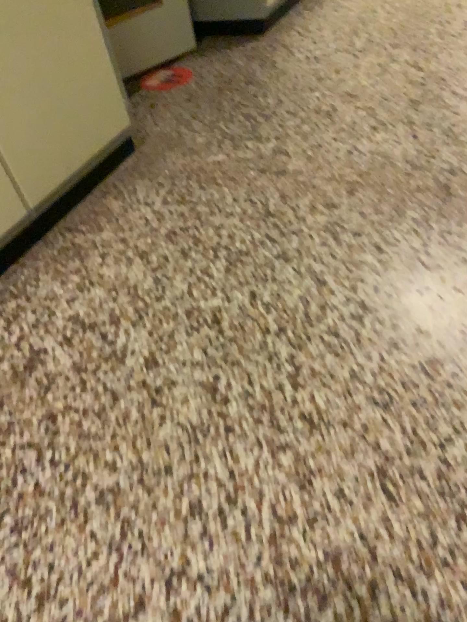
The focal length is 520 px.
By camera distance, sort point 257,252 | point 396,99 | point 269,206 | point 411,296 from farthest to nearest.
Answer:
1. point 396,99
2. point 269,206
3. point 257,252
4. point 411,296

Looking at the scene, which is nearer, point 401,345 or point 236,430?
point 236,430

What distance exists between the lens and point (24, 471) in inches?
52.3

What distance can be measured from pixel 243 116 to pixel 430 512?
1.96 m

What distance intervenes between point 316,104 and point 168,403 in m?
1.71

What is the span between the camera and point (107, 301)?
5.64 ft

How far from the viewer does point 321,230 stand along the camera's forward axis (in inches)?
70.8

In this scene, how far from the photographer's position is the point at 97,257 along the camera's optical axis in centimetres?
189

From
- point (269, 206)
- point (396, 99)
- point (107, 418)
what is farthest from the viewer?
point (396, 99)

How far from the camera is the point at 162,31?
2934 mm

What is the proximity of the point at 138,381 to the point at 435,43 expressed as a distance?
2.43 m

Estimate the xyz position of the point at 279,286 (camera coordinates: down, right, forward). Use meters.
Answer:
(-0.06, 0.15, 1.64)

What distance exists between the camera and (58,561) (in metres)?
1.15

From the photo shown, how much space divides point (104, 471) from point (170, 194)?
1181 millimetres

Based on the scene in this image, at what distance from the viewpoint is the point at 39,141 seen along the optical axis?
1817 millimetres

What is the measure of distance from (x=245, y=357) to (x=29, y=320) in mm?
748

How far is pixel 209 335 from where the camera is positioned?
155 cm

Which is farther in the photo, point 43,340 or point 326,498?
point 43,340

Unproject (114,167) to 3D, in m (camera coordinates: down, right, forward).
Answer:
(-0.60, -0.52, 2.29)

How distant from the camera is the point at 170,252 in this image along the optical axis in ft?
6.05

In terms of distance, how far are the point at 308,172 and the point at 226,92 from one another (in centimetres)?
93

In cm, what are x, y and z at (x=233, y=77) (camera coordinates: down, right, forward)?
(-123, 1, 283)

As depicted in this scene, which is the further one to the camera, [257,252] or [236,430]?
[257,252]
